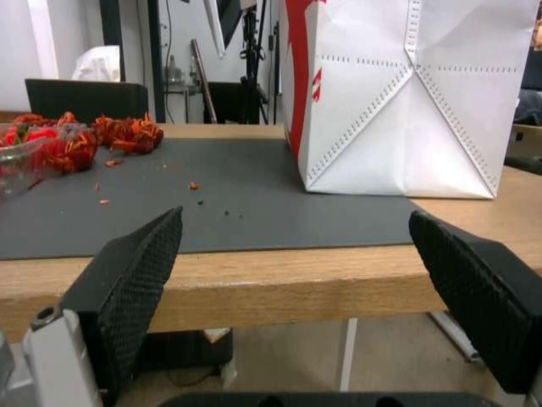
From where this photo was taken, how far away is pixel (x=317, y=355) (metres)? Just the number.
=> 1.216
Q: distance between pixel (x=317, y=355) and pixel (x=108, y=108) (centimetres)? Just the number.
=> 106.3
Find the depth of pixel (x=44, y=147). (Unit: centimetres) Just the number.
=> 27.5
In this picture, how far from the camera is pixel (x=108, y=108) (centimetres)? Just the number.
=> 63.3
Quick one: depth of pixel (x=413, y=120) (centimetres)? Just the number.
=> 24.6
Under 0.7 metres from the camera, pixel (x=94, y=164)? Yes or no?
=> Yes
